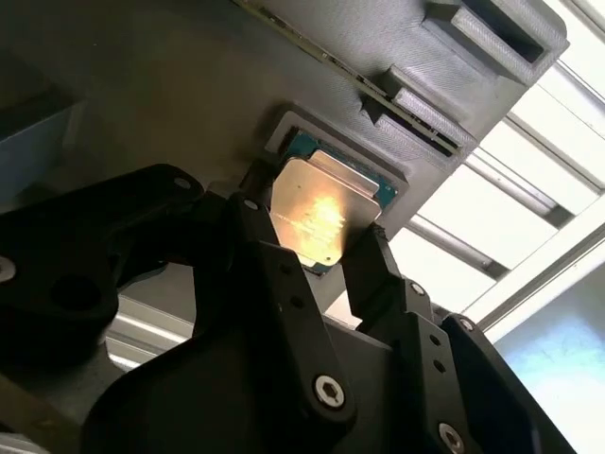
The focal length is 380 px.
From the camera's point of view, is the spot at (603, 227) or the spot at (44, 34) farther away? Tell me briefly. The farther one is the spot at (603, 227).
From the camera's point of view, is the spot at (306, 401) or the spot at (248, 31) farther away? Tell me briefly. The farther one is the spot at (248, 31).
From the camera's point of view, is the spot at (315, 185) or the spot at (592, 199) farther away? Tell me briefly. The farther one is the spot at (592, 199).
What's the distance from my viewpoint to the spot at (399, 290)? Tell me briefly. 11.8 centimeters, roughly.
